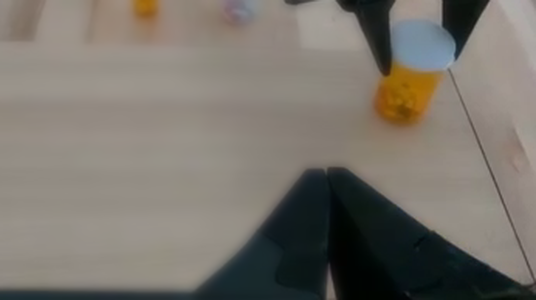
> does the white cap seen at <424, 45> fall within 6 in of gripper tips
No
